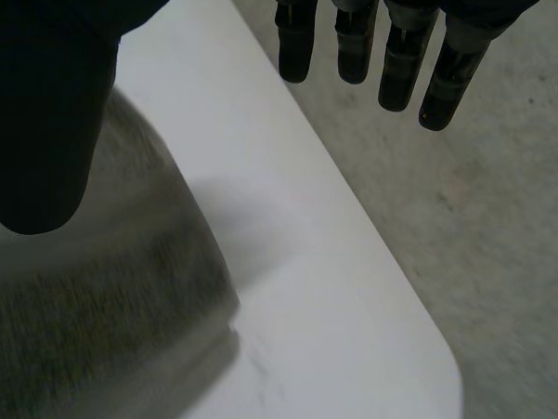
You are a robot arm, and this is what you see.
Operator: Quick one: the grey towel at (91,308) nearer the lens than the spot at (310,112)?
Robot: Yes.
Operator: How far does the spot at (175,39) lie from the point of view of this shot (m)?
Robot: 0.373 metres.
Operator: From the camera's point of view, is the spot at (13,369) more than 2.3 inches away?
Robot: Yes.
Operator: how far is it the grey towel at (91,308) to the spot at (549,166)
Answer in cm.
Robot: 53.4 centimetres.
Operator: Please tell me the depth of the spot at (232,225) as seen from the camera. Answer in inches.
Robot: 11.3 inches.
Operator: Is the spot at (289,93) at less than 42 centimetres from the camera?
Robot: No.
